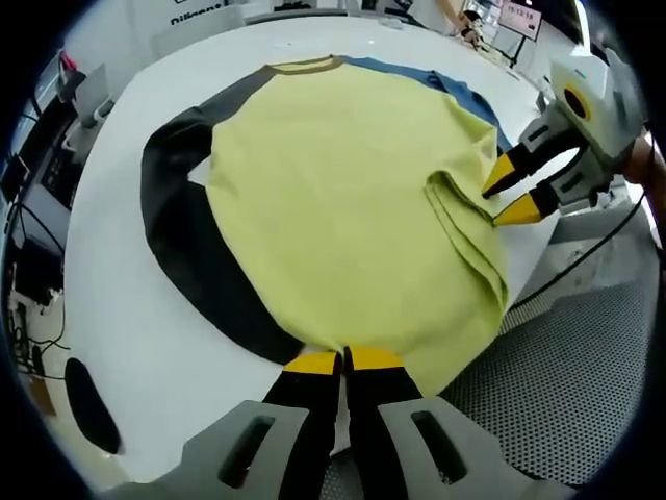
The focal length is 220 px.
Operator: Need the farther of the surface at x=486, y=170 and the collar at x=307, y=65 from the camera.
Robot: the collar at x=307, y=65
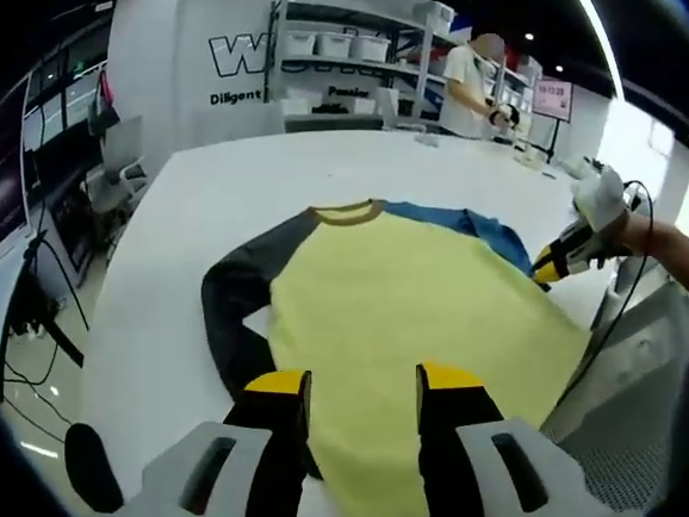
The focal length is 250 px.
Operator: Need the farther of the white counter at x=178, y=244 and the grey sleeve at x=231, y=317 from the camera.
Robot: the white counter
